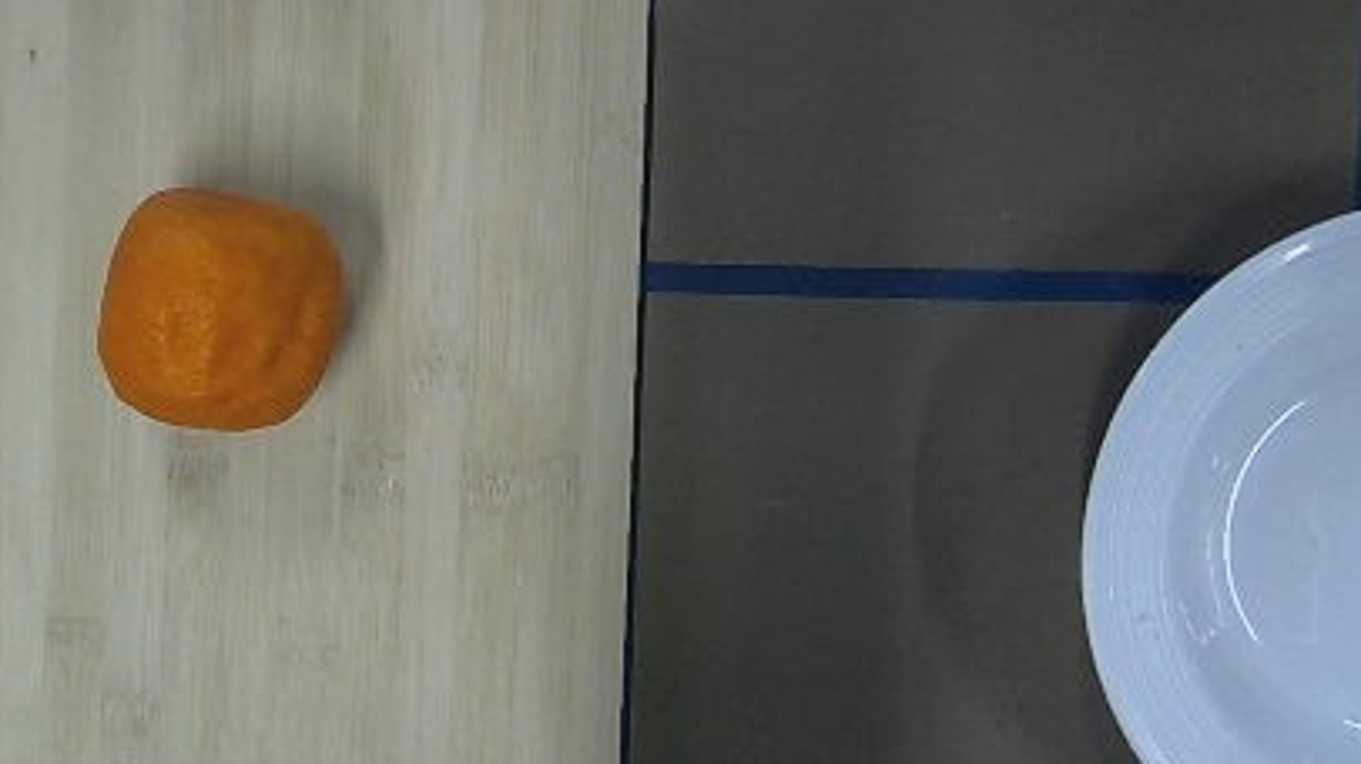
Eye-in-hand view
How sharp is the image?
Slightly soft and grainy

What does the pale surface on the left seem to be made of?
It seems to be made of light-coloured wood or bamboo.

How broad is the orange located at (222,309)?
approximately 7.2 centimetres

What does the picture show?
An orange fruit sits on a pale wooden board at left, with part of a white plate on a dark surface with a blue stripe at right.

